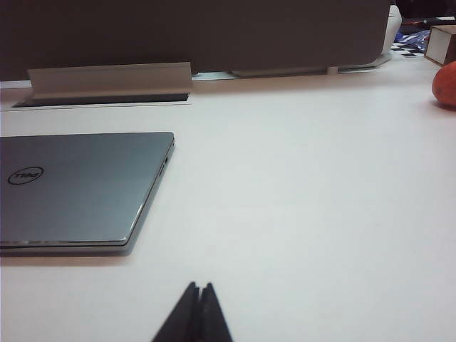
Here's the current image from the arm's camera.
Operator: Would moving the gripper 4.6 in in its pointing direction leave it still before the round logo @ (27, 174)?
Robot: Yes.
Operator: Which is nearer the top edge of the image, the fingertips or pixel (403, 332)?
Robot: The fingertips.
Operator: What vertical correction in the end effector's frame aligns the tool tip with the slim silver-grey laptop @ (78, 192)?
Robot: Down by 12.9 cm.
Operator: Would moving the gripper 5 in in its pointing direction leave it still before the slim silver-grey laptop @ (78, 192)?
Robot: Yes.
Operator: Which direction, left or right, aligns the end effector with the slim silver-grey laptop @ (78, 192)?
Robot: Left.
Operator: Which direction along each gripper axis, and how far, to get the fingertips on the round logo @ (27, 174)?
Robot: Left by 24.8 cm, then down by 13.2 cm, then forward by 27.0 cm.
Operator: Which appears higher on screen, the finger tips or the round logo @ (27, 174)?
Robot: The round logo @ (27, 174).
